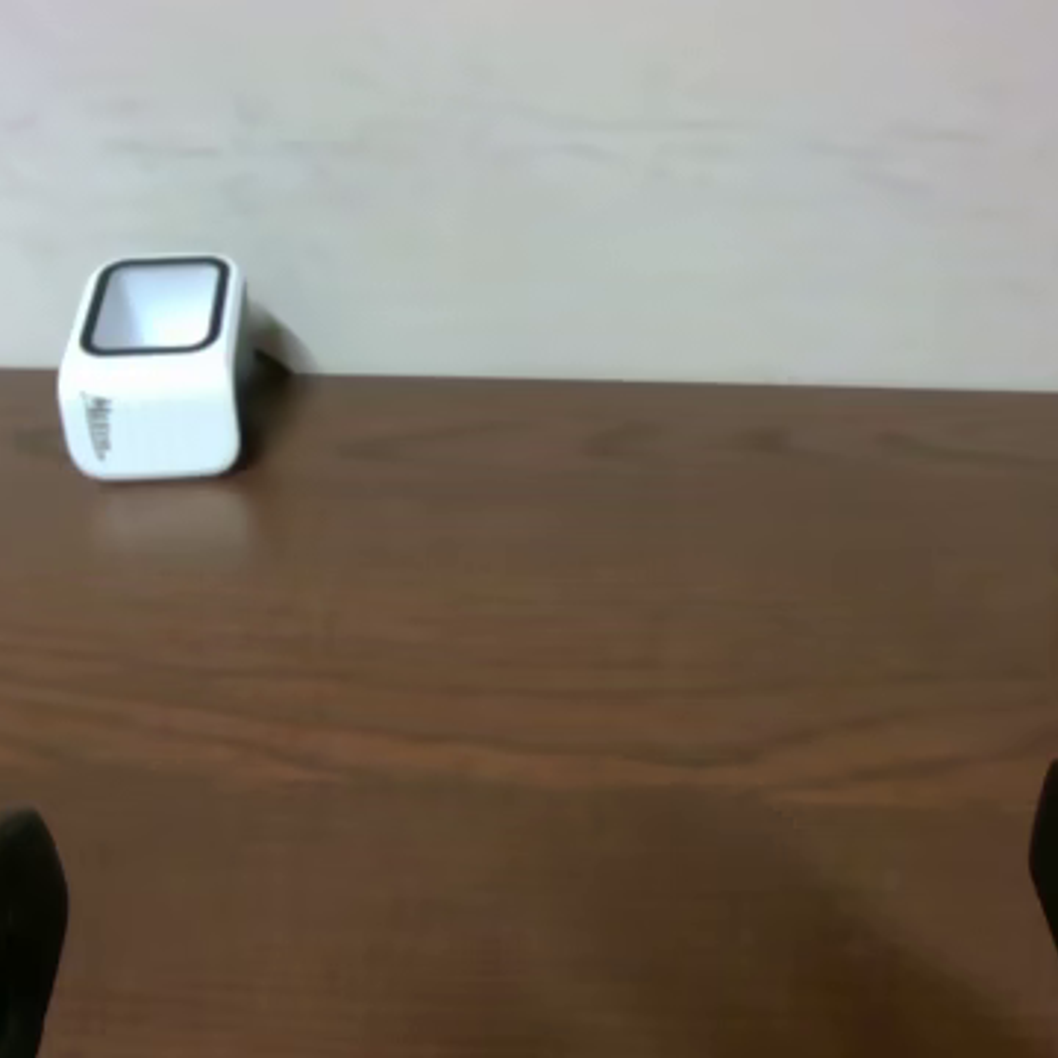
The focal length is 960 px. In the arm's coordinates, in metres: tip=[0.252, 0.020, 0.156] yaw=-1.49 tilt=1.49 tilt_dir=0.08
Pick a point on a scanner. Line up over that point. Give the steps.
Scanner: at (154, 371)
Going straight down, the gripper lands: below the image
Offset right in the image ≈ -0.181 m
Offset up in the image ≈ 0.380 m
Image right, in the arm's axes = (cos(yaw), sin(yaw)) = (cos(-1.49), sin(-1.49)) = (0.081, -0.997)
Image up, in the arm's axes = (-sin(yaw), cos(yaw)) = (0.997, 0.081)
Move = offset right × image right + offset up × image up = -0.181 × (0.081, -0.997) + 0.380 × (0.997, 0.081) = (0.364, 0.211) m
New position = tip + move = (0.252, 0.020) + (0.364, 0.211) = (0.616, 0.231) m
Length of the move = √(0.364² + 0.211²) = 0.421 m
Lined up before moving (within 0.02 m)? 0.421 ≥ 0.02, so no
